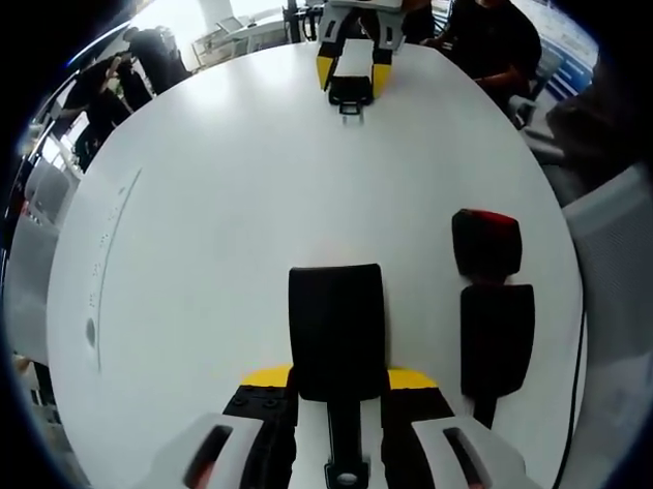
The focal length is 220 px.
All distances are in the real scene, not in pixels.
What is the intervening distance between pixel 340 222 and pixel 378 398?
125mm

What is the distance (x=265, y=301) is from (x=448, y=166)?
0.194m

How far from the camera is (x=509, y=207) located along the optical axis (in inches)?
6.04

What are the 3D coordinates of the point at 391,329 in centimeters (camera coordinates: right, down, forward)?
(4.1, 5.4, 12.8)

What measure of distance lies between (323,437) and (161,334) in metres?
0.154

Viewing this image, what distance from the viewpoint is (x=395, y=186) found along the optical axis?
168mm

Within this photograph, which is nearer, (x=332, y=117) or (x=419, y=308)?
(x=419, y=308)

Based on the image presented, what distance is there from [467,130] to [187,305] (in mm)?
335

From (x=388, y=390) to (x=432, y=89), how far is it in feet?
1.163

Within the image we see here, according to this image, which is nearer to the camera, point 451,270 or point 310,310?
point 310,310

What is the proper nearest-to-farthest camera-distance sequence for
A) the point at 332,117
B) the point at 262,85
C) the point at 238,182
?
the point at 238,182 → the point at 332,117 → the point at 262,85

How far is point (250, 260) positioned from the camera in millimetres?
155

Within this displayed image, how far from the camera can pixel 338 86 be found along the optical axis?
20.4 centimetres

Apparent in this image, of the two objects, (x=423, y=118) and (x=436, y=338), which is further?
(x=423, y=118)

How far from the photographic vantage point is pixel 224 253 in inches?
6.25

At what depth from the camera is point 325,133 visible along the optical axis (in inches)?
7.83

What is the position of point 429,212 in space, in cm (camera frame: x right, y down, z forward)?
(8.0, -2.6, 15.7)

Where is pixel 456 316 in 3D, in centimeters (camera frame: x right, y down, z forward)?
(8.9, 4.8, 12.5)

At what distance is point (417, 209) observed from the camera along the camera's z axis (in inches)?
6.24

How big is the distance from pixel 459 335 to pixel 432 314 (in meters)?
0.027

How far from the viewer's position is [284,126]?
0.689 feet

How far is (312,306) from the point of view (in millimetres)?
104

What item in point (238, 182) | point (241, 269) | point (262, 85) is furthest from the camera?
point (262, 85)
